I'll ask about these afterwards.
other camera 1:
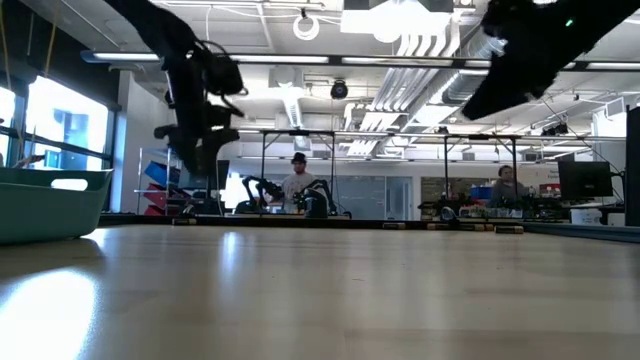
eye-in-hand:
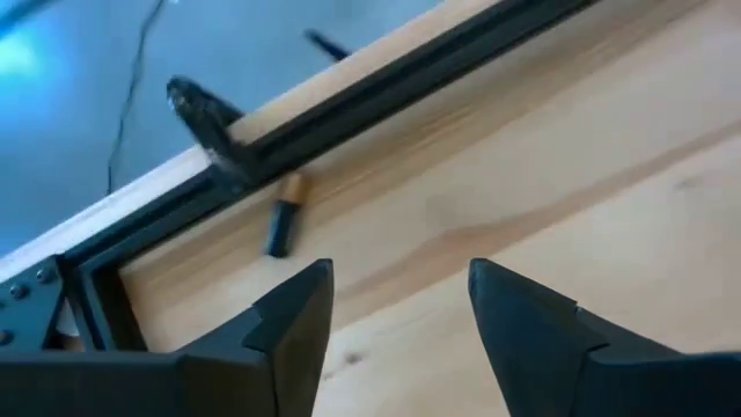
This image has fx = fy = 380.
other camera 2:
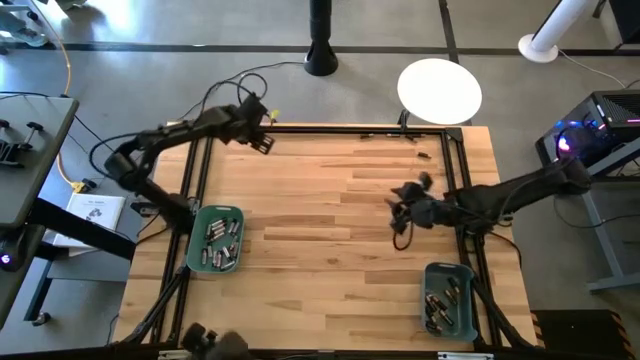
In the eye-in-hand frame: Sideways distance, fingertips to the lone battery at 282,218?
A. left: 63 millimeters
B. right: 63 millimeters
A
